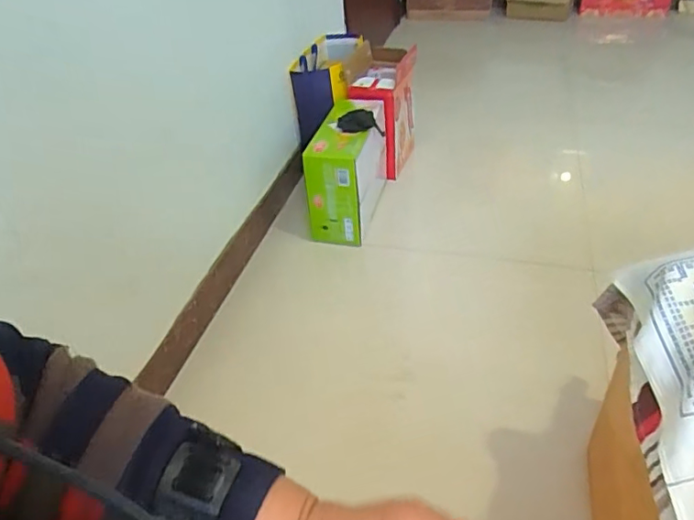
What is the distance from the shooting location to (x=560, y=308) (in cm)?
111.1

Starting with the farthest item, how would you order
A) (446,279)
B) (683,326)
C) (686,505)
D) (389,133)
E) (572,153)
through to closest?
(572,153) → (389,133) → (446,279) → (683,326) → (686,505)

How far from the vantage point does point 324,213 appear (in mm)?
1262

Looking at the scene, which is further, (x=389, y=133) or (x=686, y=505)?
(x=389, y=133)

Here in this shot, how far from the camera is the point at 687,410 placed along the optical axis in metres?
0.47

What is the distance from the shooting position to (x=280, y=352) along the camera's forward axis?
114.0 cm

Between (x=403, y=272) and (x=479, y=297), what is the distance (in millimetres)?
173

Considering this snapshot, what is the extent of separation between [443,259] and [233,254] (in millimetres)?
459

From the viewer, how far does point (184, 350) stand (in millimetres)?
1060

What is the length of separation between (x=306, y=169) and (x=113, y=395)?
3.038 ft

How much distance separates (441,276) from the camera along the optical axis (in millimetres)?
1174

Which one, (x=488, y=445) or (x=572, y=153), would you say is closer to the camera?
(x=488, y=445)

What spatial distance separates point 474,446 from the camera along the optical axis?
0.90 meters

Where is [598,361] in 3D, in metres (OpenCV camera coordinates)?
(0.454, 0.182, 1.005)

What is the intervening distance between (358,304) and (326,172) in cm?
29.3

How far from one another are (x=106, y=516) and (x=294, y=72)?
126.0 centimetres

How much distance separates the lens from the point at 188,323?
105.7 cm

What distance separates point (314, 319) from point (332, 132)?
0.42 meters

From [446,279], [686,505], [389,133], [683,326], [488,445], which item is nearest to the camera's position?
[686,505]

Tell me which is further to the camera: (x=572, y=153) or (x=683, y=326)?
(x=572, y=153)

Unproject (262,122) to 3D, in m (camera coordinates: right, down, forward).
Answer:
(-0.170, -0.279, 1.106)

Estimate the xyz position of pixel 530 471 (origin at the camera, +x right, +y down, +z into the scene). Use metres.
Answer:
(0.281, 0.324, 0.857)

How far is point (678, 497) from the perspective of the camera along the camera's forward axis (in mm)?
445
